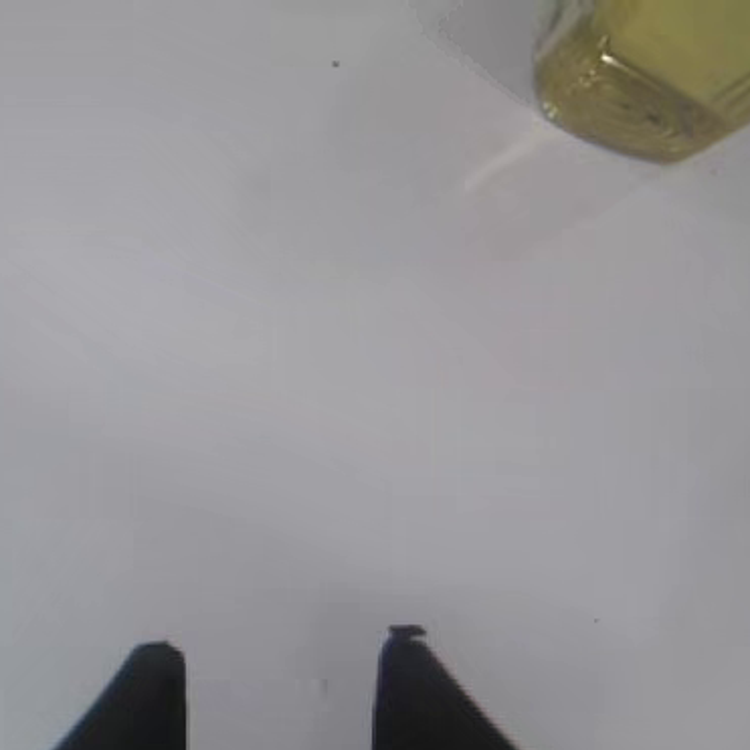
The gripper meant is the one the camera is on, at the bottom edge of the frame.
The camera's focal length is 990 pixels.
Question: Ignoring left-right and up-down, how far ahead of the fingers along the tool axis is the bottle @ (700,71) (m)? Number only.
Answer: 0.174

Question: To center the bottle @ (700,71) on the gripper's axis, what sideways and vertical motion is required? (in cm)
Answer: right 10.8 / up 7.2

